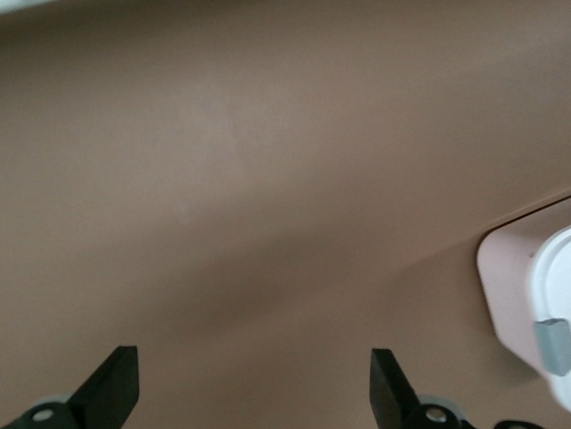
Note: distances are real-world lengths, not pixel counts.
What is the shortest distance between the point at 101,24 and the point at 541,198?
0.630 meters

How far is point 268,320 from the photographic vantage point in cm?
52.4

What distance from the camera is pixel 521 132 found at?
1.814 ft

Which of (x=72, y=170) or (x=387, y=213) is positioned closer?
(x=72, y=170)

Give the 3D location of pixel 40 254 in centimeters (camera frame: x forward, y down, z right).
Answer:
(46.4, 4.7, -29.4)

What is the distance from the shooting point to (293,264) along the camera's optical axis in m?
0.520

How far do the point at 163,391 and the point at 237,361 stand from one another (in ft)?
0.336

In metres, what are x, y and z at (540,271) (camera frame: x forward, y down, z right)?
(0.427, 0.062, 0.276)

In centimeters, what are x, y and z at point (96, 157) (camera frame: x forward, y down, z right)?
(46.1, -6.8, -22.4)

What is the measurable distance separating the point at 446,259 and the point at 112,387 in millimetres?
516

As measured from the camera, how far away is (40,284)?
1.538 feet

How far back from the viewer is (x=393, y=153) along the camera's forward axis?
1.719 ft

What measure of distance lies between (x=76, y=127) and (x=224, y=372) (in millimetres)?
360

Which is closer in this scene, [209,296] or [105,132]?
[105,132]

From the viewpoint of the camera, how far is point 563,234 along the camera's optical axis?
42.3 centimetres

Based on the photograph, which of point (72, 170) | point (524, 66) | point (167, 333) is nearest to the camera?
point (72, 170)

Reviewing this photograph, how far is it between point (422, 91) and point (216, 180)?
0.295 metres

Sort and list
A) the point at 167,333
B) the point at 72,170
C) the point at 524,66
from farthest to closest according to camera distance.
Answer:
the point at 524,66, the point at 167,333, the point at 72,170

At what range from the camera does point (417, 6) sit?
0.503 m

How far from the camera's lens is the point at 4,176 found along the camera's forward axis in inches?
17.61

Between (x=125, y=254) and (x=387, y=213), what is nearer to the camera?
(x=125, y=254)

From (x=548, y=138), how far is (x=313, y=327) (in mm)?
429

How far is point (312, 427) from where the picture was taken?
558mm
